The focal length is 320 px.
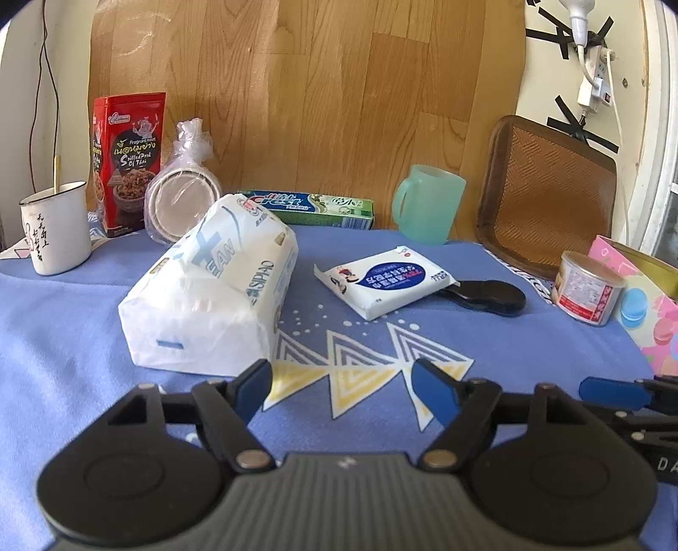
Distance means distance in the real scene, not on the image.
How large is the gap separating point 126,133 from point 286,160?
9.88 inches

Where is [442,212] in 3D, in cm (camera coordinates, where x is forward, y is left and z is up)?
(40.3, -12.8, 10.6)

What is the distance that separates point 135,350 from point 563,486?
0.647 ft

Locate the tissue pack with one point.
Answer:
(212, 288)

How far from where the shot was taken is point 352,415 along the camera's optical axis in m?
0.156

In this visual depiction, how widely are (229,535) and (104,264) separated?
331 mm

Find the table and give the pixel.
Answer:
(64,339)

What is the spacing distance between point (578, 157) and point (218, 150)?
25.47 inches

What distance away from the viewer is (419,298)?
0.848 ft

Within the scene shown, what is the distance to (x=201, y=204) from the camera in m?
0.327

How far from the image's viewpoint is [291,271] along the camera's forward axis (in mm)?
234

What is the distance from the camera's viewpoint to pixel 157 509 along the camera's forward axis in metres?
0.039

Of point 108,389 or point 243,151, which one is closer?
point 108,389

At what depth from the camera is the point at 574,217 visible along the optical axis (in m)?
0.487

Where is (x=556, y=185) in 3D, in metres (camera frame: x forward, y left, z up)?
(0.460, -0.381, 0.193)

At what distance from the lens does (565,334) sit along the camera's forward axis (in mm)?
241

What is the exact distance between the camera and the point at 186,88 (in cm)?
37.5

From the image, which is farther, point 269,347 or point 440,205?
point 440,205

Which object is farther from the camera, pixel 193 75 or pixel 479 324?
pixel 193 75
